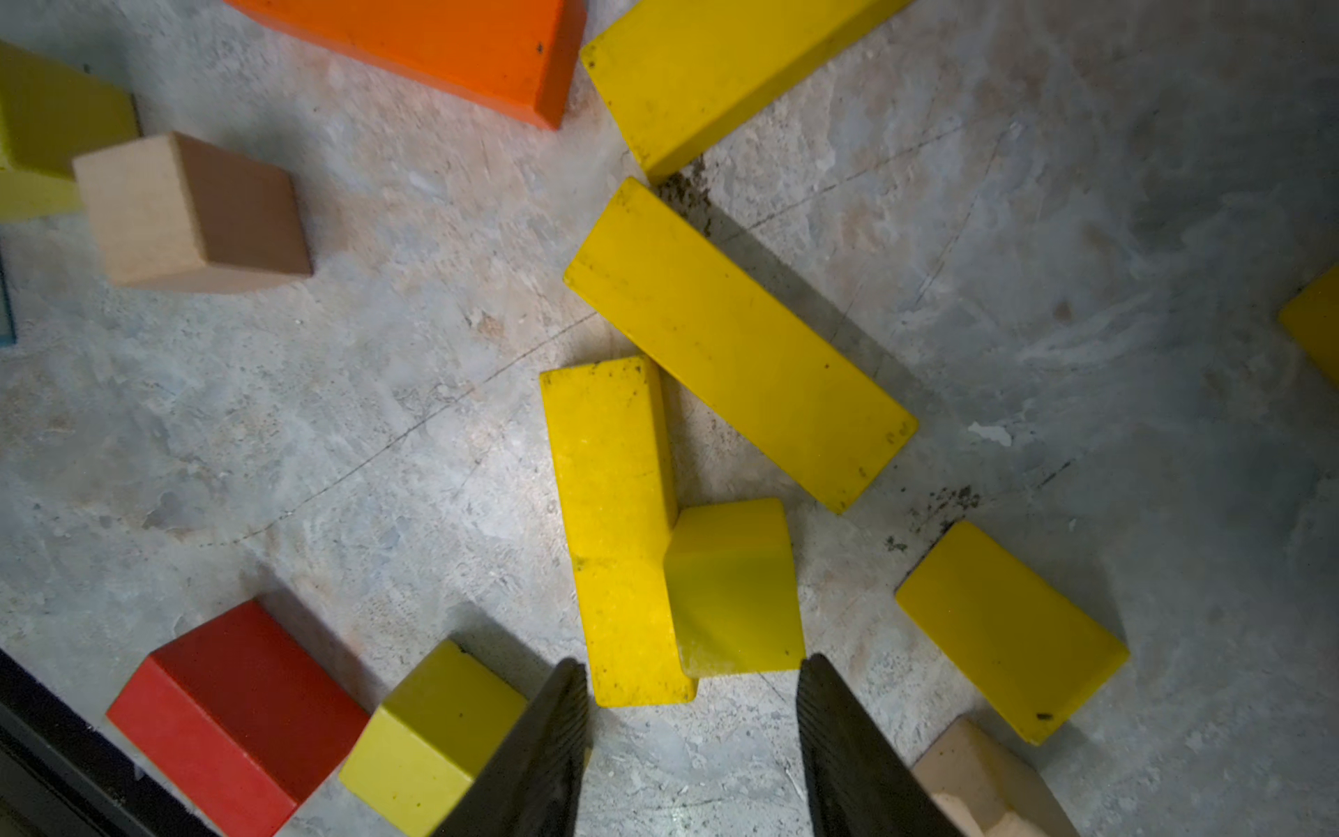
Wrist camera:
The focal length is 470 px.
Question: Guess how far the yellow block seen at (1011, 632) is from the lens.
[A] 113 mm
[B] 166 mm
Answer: A

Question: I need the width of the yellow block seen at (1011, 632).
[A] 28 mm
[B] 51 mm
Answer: A

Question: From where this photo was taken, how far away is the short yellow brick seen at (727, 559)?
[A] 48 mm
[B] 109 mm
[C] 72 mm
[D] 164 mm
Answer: B

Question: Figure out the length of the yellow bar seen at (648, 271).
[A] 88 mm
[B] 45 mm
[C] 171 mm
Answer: A

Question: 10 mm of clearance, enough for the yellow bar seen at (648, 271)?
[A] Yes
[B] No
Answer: B

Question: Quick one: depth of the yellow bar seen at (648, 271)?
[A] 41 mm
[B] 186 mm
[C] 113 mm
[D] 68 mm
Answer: C

